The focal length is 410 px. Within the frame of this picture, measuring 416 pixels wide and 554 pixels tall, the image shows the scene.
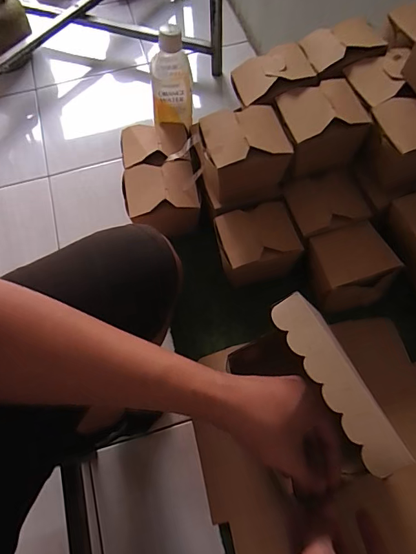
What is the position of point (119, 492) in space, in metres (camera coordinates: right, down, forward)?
(-0.191, 0.466, 0.882)

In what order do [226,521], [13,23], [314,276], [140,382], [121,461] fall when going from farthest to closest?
[13,23] > [121,461] > [314,276] > [226,521] > [140,382]

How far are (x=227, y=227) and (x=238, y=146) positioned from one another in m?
0.106

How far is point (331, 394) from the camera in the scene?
13.37 inches

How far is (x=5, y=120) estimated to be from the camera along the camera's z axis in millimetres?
1575

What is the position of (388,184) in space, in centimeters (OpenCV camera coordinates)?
(23.7, -12.1, 53.5)

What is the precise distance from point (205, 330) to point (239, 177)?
0.676 feet

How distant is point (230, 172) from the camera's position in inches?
19.43

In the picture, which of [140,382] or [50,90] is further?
[50,90]

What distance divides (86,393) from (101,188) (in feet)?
3.353

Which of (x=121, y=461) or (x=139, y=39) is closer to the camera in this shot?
(x=121, y=461)

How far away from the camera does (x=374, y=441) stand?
32.2 cm

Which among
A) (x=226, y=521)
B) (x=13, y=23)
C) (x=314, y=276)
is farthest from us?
(x=13, y=23)

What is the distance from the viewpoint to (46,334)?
328 millimetres

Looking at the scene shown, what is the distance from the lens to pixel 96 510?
0.866m

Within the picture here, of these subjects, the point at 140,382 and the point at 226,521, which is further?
the point at 226,521

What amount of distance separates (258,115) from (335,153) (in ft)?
0.383

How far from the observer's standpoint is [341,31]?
0.564m

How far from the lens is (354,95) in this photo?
51.8 centimetres

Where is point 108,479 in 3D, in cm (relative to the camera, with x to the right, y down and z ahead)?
(-21.7, 44.2, 89.0)

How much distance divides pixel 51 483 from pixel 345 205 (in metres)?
0.807

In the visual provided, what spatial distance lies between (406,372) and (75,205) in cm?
105.0

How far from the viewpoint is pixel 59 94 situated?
1.498 meters
